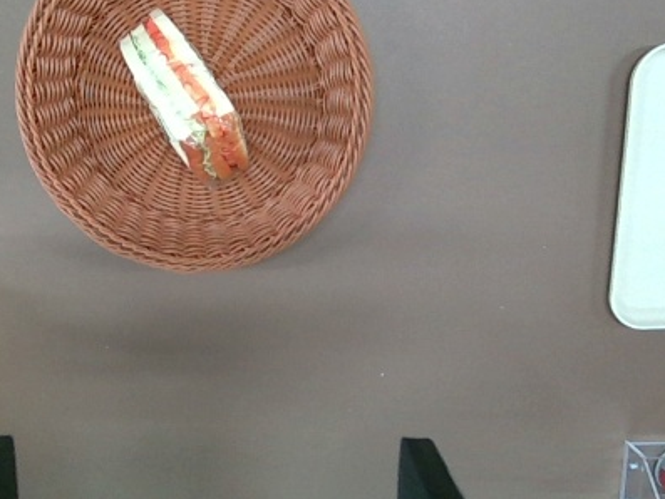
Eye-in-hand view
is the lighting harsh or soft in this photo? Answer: the lighting is fairly soft, with only gentle shadows on the grey surface.
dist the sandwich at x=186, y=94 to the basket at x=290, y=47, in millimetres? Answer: About 129 millimetres.
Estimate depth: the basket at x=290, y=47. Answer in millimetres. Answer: About 560 millimetres.
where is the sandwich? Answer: the sandwich is in the brown woven basket.
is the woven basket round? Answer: yes, the woven basket is round.
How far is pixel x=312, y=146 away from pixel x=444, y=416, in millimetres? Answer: About 308 millimetres.
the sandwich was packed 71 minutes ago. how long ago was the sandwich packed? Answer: the sandwich was packed 71 minutes ago.
